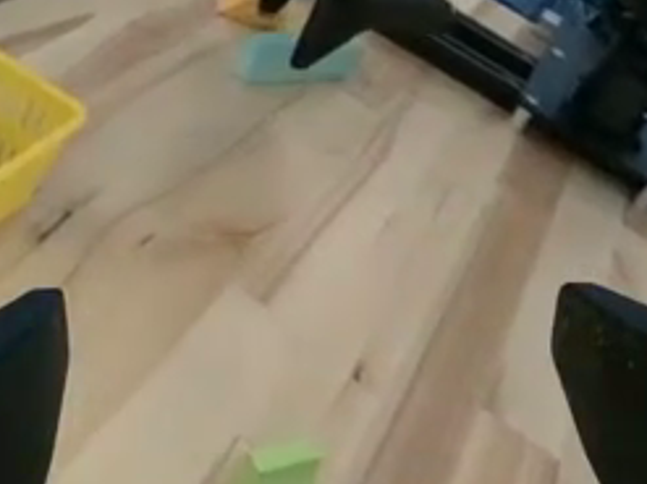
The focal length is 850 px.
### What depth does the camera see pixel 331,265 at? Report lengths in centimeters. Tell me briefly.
Pixel 331,265 lies at roughly 45 centimeters from the camera.

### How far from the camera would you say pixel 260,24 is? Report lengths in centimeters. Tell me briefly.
The distance from the camera to pixel 260,24 is 59 centimeters.

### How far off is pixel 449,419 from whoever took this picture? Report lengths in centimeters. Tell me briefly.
Along the camera's viewing axis, pixel 449,419 is 41 centimeters out.

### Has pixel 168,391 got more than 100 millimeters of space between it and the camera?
yes

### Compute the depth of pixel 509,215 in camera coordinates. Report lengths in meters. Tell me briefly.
The distance between the lens and pixel 509,215 is 0.56 meters.

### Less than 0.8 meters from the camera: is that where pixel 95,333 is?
yes

